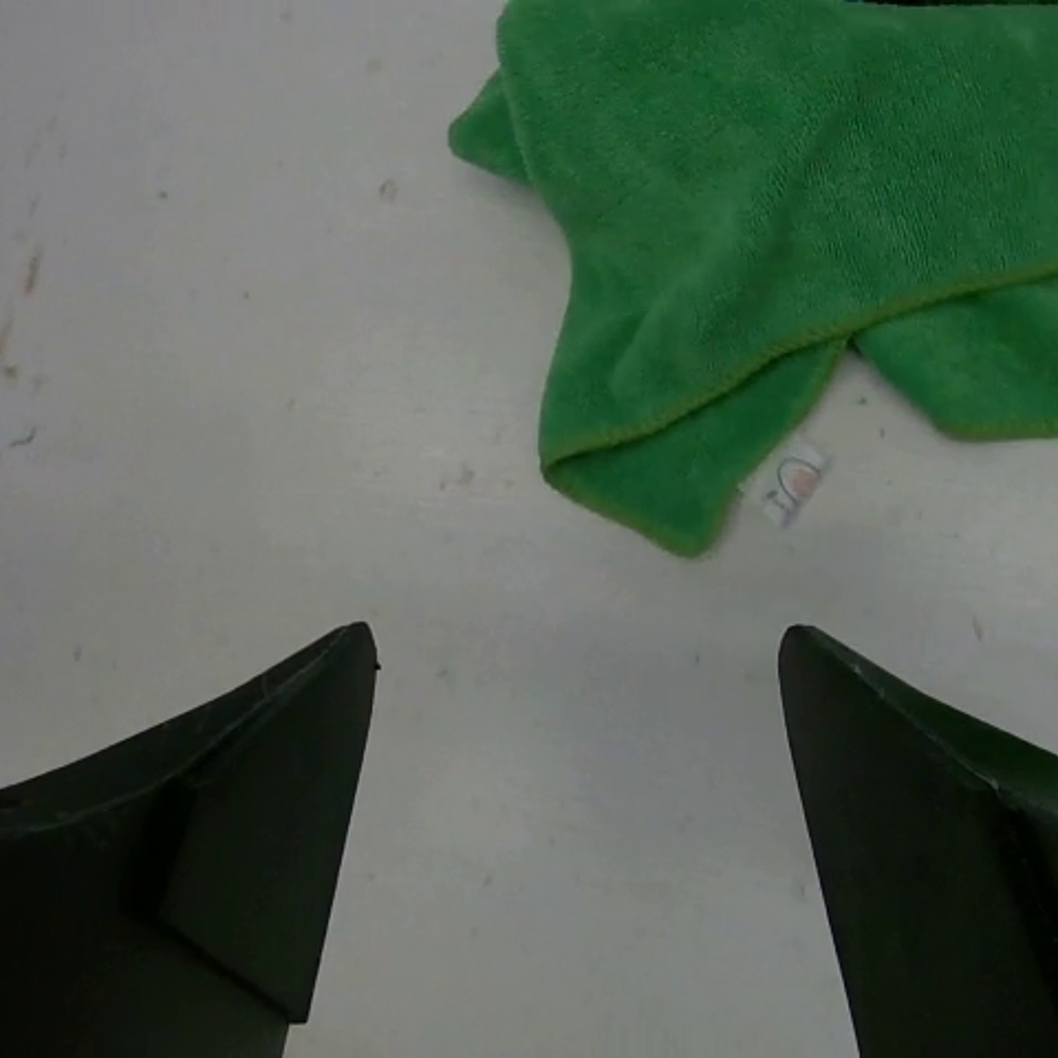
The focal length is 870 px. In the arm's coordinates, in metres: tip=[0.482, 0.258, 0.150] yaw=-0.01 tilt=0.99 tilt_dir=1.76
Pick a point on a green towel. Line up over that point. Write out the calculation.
Green towel: at (1003, 197)
Spot straight below the gripper: (701, 633)
Error right in the image ≈ 0.086 m
Error up in the image ≈ 0.113 m
Image right, in the arm's axes = (cos(yaw), sin(yaw)) = (cos(-0.01), sin(-0.01)) = (1.000, -0.010)
Image up, in the arm's axes = (-sin(yaw), cos(yaw)) = (0.010, 1.000)
Move = error right · image right + error up · image up = 0.086 · (1.000, -0.010) + 0.113 · (0.010, 1.000) = (0.087, 0.112) m
Target = tip + move = (0.482, 0.258) + (0.087, 0.112) = (0.569, 0.370) m
Distance to move = √(0.087² + 0.112²) = 0.142 m
Lined up before moving (within 0.02 m)? 0.142 ≥ 0.02, so no
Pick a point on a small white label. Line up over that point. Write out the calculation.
Small white label: at (783, 483)
Spot straight below the gripper: (701, 633)
Error right in the image ≈ 0.027 m
Error up in the image ≈ 0.045 m
Image right, in the arm's axes = (cos(yaw), sin(yaw)) = (cos(-0.01), sin(-0.01)) = (1.000, -0.010)
Image up, in the arm's axes = (-sin(yaw), cos(yaw)) = (0.010, 1.000)
Move = error right · image right + error up · image up = 0.027 · (1.000, -0.010) + 0.045 · (0.010, 1.000) = (0.027, 0.045) m
Target = tip + move = (0.482, 0.258) + (0.027, 0.045) = (0.509, 0.303) m
Distance to move = √(0.027² + 0.045²) = 0.052 m
Lined up before moving (within 0.02 m)? 0.052 ≥ 0.02, so no
